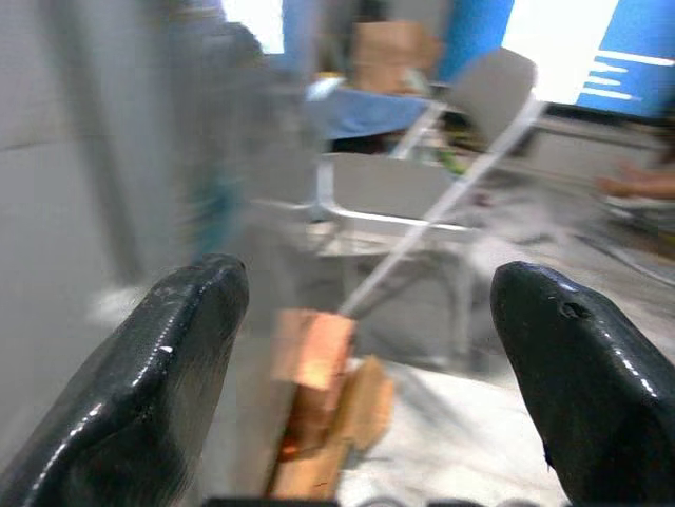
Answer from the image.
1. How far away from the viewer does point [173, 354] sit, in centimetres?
6.3 centimetres or so.
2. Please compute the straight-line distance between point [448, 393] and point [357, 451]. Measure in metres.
They're about 0.279 metres apart.
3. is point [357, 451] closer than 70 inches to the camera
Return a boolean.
true
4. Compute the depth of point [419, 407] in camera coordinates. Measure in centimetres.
Its depth is about 99.2 centimetres.
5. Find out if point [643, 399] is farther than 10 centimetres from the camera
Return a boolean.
false
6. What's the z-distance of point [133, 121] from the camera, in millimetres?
It's 219 millimetres away.
